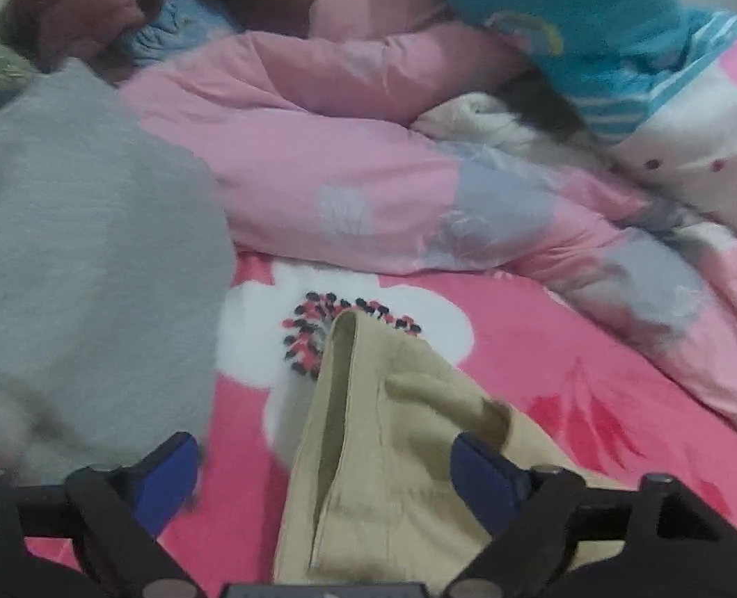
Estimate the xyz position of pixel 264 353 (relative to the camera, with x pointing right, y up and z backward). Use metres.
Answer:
(-0.072, -0.038, -0.355)

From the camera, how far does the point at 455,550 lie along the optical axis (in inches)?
10.20

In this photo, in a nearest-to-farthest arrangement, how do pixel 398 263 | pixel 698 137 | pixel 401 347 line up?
pixel 401 347 → pixel 398 263 → pixel 698 137

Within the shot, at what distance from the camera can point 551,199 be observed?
58.1cm

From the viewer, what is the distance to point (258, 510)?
25.9cm

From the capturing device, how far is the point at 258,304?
0.391 metres

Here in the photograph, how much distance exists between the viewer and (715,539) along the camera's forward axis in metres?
0.068

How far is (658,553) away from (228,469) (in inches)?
9.80

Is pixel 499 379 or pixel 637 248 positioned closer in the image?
pixel 499 379

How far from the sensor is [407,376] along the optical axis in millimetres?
311

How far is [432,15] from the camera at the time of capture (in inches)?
24.99

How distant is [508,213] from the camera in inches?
20.98

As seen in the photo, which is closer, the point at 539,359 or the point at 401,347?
the point at 401,347

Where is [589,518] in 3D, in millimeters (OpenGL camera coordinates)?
(42, -40, -84)

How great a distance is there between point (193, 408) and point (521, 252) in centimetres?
40.7

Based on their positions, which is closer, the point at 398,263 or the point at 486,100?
the point at 398,263

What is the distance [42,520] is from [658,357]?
1.990 ft

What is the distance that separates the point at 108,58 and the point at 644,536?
0.649 metres

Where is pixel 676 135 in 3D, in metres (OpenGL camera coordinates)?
(0.395, 0.210, -0.556)

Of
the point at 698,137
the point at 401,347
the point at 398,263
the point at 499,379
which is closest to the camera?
the point at 401,347

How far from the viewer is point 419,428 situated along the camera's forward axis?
29.8 centimetres

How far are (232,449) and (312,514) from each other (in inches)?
2.56

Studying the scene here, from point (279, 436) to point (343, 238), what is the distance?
198mm
